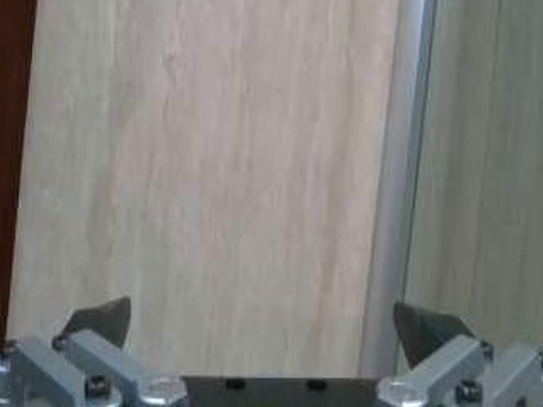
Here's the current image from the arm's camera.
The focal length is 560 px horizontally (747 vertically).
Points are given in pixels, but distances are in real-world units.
The vector from the spot at pixel (252,329) to the spot at pixel (147,191) has a length of 20 centimeters.
The camera's distance to the spot at pixel (206,121) comes out to 62 centimeters.
The spot at pixel (188,288) is at a depth of 63 centimeters.
The spot at pixel (147,191) lies at roughly 58 centimeters from the camera.
The spot at pixel (252,329) sits 69 centimeters from the camera.
The estimated depth of the spot at pixel (155,254) from the camera is 60 centimeters.
The picture puts the spot at pixel (147,249) at a depth of 59 centimeters.
The spot at pixel (147,249) lies at a distance from the spot at pixel (62,237) of about 9 centimeters.
